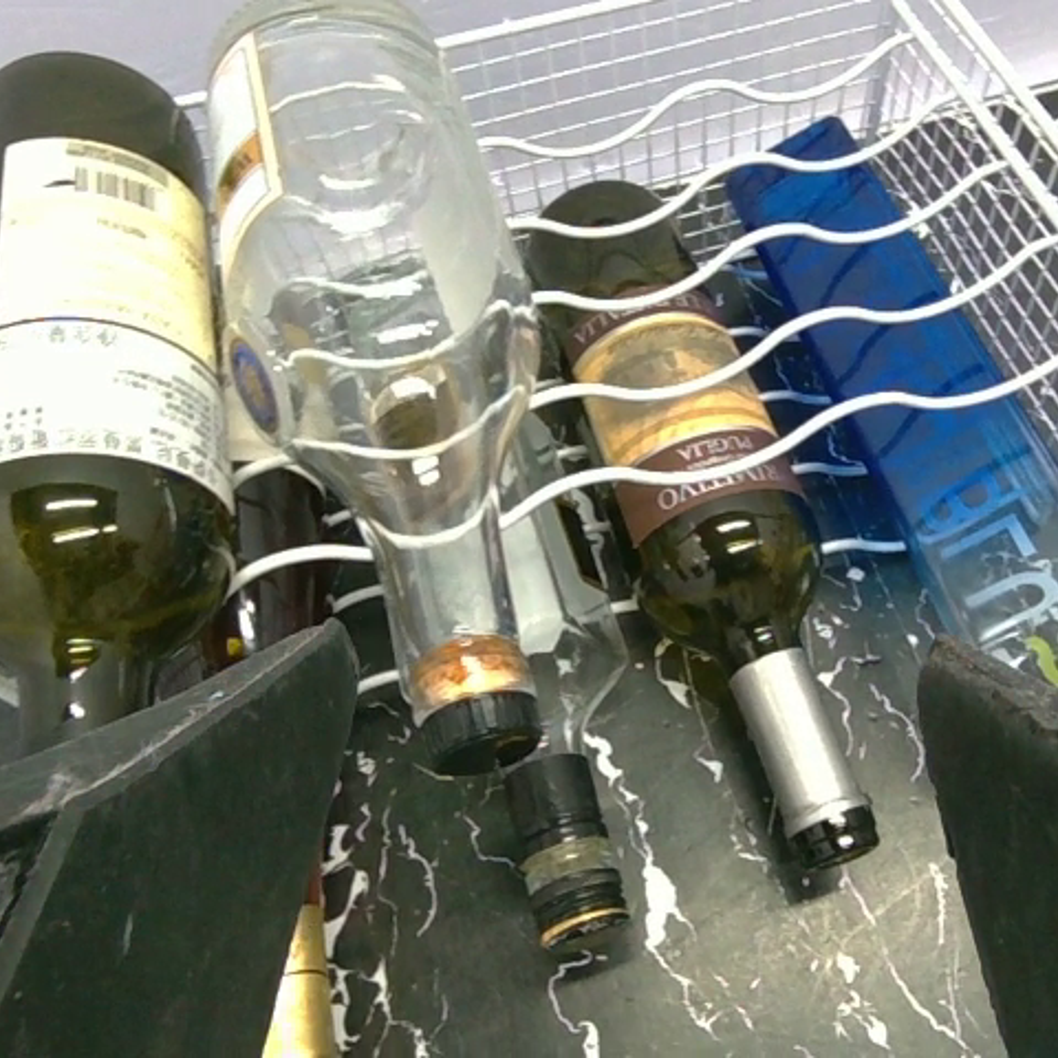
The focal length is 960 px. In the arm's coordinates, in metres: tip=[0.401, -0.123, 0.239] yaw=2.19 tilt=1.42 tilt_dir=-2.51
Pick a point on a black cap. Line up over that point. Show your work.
Black cap: pixel (483, 732)
Spot straight below the gripper: (662, 912)
Error right in the image ≈ -0.038 m
Error up in the image ≈ 0.012 m
Image right, in the arm's axes = (cos(yaw), sin(yaw)) = (cos(2.19), sin(2.19)) = (-0.580, 0.814)
Image up, in the arm's axes = (-sin(yaw), cos(yaw)) = (-0.814, -0.580)
Move = error right × image right + error up × image up = -0.038 × (-0.580, 0.814) + 0.012 × (-0.814, -0.580) = (0.012, -0.038) m
New position = tip + move = (0.401, -0.123) + (0.012, -0.038) = (0.413, -0.161) m
Distance to move = √(0.012² + (-0.038)²) = 0.040 m
Already lined up (within 0.02 m)? 0.040 ≥ 0.02, so no
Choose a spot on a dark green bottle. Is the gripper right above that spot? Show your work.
Dark green bottle: pixel (80, 486)
Spot straight below the gripper: (662, 912)
Error right in the image ≈ -0.140 m
Error up in the image ≈ 0.070 m
Image right, in the arm's axes = (cos(yaw), sin(yaw)) = (cos(2.19), sin(2.19)) = (-0.580, 0.814)
Image up, in the arm's axes = (-sin(yaw), cos(yaw)) = (-0.814, -0.580)
Move = error right × image right + error up × image up = -0.140 × (-0.580, 0.814) + 0.070 × (-0.814, -0.580) = (0.024, -0.155) m
New position = tip + move = (0.401, -0.123) + (0.024, -0.155) = (0.425, -0.278) m
Distance to move = √(0.024² + (-0.155)²) = 0.157 m
Lined up (within 0.02 m)? 0.157 ≥ 0.02, so no
